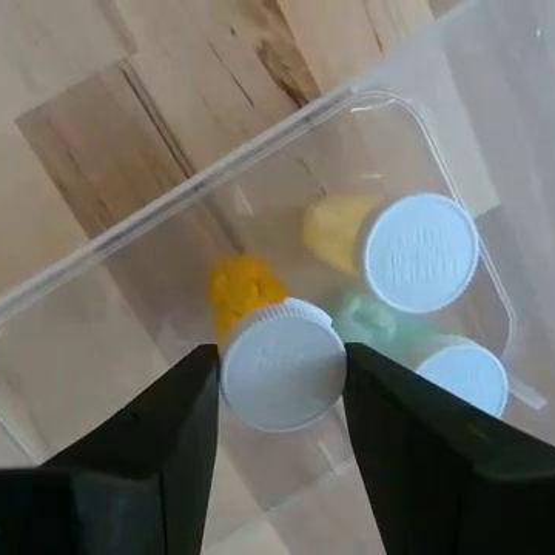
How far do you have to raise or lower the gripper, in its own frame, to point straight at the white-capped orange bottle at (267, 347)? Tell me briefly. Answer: Moving 7 mm up aligns it.
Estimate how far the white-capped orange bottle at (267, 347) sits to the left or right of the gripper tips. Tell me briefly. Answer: Just about 5 mm to the left.
